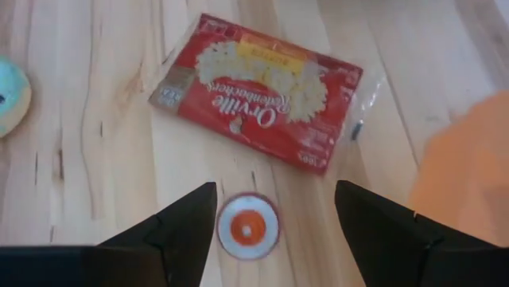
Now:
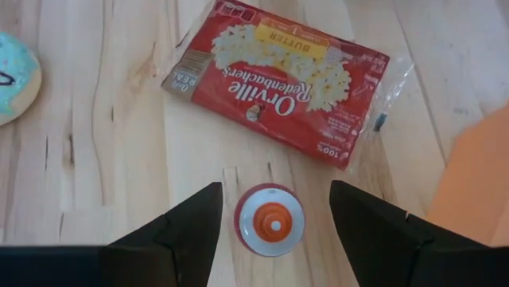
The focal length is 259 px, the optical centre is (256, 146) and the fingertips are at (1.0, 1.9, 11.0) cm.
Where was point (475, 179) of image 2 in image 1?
[442, 183]
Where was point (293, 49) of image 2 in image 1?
[273, 64]
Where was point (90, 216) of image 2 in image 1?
[80, 229]
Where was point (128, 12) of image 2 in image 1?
[116, 31]
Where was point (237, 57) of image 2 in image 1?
[220, 72]
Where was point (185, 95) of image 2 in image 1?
[171, 109]
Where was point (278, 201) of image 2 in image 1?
[253, 208]
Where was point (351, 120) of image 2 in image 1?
[329, 130]
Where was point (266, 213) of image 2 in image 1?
[243, 219]
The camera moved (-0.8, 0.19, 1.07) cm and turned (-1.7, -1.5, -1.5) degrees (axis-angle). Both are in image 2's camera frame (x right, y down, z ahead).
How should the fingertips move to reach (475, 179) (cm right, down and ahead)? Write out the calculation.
Same point in image 1: (442, 183)
Lens distortion: small
With the camera's turn undone = (442, 183) rotated by (1.7, 1.5, 1.5) degrees = (451, 181)
Shift in x = 451 − 475 = -24 px
Pixels from centre = 451 − 256 = 195 px
Depth = (focal length × move right − pixels from centre × move ahead) ÷ shift = (259 × (-0.8) − 195 × 1.07) ÷ (-24) = (-207.2 − 208.65) ÷ (-24) = -415.85 ÷ (-24) = 17.3 cm
Right of the camera ≈ 14.9 cm
Down from the camera ≈ 2.3 cm
From the fingertips = (right, down, depth) − fingertips = (14.9, 2.3, 17.3) − (1.0, 1.9, 11.0) = (13.9, 0.4, 6.3) cm
Between the fingers? no
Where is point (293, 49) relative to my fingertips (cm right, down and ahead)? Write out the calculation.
Same point in image 1: (273, 64)
Lens distortion: small
With the camera's turn undone = (273, 64) rotated by (1.7, 1.5, 1.5) degrees = (282, 56)
Shift in x = 282 − 293 = -11 px
Pixels from centre = 282 − 256 = 26 px
Depth = (focal length × move right − pixels from centre × move ahead) ÷ shift = (259 × (-0.8) − 26 × 1.07) ÷ (-11) = (-207.2 − 27.82) ÷ (-11) = -235.02 ÷ (-11) = 21.4 cm
Right of the camera = (x − centre x) × depth ÷ focal length = (293 − 256) × 21.4 ÷ 259 = 3.1 cm
Down from the camera = (y − centre y) × depth ÷ focal length = (49 − 146) × 21.4 ÷ 259 = -8.0 cm
From the fingertips = (right, down, depth) − fingertips = (3.1, -8.0, 21.4) − (1.0, 1.9, 11.0) = (2.1, -9.9, 10.4) cm
Between the fingers? no
